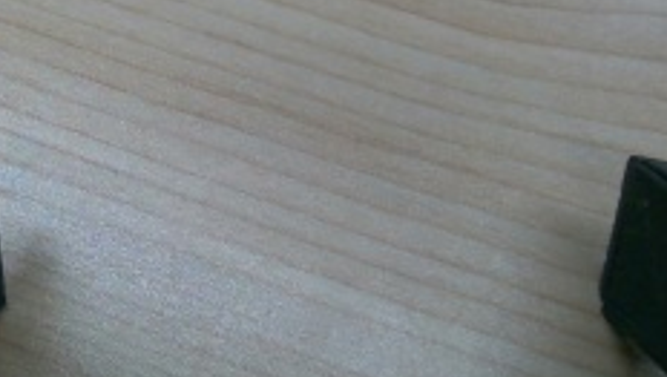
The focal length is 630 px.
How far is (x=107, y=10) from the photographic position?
0.111m

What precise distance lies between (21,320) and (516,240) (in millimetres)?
77

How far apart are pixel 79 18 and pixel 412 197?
0.225 ft

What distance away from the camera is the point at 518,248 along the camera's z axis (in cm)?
10.4

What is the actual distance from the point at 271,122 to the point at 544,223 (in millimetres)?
47

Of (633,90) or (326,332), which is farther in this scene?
(633,90)

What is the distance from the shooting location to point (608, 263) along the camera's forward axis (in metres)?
0.095

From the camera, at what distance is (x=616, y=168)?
0.111 meters

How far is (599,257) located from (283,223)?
50mm

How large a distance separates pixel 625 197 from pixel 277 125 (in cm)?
5.2

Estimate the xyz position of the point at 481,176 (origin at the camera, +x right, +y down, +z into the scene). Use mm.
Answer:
(24, -2, 108)

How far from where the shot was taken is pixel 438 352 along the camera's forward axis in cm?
9.6

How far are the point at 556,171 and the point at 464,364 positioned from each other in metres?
0.036

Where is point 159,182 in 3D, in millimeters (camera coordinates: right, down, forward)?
(-29, -1, 100)

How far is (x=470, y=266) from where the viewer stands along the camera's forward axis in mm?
102

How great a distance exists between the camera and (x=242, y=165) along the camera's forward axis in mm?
103

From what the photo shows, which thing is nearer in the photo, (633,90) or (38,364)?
(38,364)

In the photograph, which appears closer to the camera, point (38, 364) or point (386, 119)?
point (38, 364)

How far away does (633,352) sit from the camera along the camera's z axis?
0.100 meters

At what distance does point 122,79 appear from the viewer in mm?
106

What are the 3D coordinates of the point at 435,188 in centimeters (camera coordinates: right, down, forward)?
(1.6, 0.0, 10.6)
